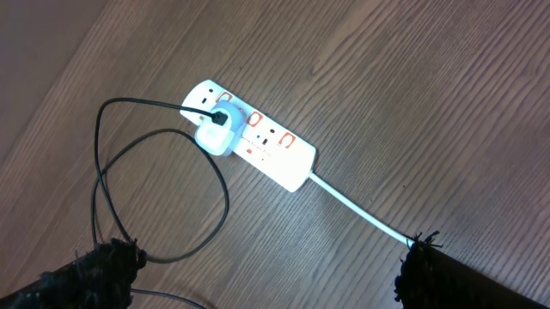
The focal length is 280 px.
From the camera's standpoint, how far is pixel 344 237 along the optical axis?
1.192 ft

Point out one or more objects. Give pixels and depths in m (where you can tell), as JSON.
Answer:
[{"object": "white cord", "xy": [354, 207]}, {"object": "pale plug", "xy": [215, 136], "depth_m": 0.354}]

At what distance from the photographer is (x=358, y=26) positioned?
1.265 ft

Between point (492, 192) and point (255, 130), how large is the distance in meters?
0.30

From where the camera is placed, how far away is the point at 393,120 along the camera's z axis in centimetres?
36.3

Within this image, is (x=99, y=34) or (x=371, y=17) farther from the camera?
(x=99, y=34)

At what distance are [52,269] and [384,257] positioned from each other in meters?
0.52

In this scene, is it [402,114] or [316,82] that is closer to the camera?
[402,114]

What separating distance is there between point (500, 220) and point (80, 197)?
603mm

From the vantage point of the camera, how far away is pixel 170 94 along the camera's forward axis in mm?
440

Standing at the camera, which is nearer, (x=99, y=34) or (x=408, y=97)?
(x=408, y=97)

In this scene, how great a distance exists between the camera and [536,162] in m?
0.32

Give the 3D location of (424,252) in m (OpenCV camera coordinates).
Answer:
(0.047, 0.031, 0.085)

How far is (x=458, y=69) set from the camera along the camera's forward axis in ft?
1.15

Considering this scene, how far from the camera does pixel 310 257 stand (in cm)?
37.0

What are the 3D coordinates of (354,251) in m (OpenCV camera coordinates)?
(0.106, 0.128, 0.359)

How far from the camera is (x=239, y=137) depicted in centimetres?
37.1

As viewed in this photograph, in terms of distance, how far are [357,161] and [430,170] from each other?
0.09 m
